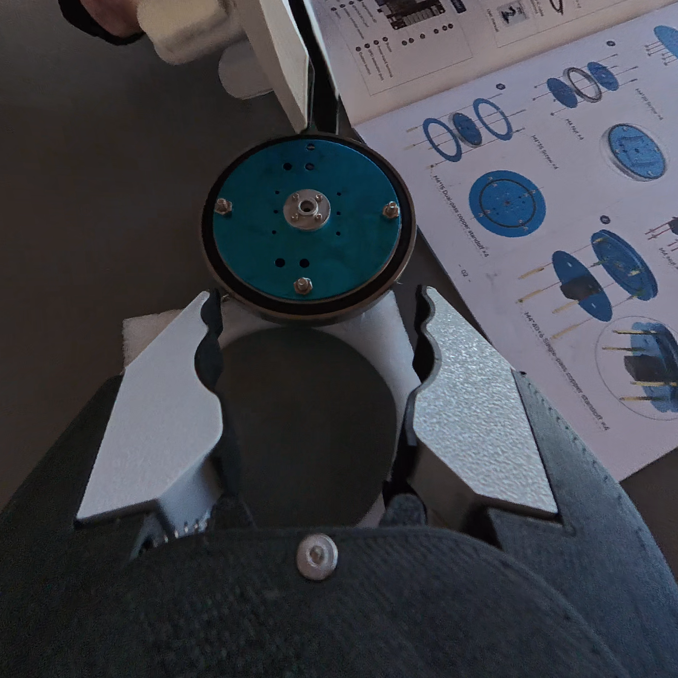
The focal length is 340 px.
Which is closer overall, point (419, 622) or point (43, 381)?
point (419, 622)

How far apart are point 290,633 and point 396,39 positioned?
25.8 centimetres

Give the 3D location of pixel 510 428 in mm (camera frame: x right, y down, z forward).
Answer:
(36, 19, 78)

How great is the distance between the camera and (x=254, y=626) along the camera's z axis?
46 millimetres

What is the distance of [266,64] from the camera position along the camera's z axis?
0.123 m

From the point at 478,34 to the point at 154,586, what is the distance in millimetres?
282

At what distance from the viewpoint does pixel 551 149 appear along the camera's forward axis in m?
0.189

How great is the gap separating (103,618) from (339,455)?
0.347 ft

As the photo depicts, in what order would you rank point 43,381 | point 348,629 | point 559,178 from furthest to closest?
1. point 559,178
2. point 43,381
3. point 348,629

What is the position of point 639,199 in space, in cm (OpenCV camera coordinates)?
(15.7, -7.5, 18.4)

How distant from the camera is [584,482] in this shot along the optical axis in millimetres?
68

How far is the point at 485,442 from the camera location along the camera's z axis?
2.93 inches

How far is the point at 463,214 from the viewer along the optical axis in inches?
6.95

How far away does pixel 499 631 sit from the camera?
0.153 ft

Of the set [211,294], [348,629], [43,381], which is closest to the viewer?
[348,629]

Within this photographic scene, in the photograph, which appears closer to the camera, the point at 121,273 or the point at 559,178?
the point at 121,273

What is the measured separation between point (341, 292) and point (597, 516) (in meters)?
0.098

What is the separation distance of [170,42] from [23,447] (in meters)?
0.177

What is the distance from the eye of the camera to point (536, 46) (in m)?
0.205

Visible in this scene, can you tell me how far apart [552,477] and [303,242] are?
0.112 m

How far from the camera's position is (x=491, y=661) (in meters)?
0.045

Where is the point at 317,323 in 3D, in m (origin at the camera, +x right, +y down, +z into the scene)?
(-0.009, -0.007, 0.138)

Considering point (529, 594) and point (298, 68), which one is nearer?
point (529, 594)
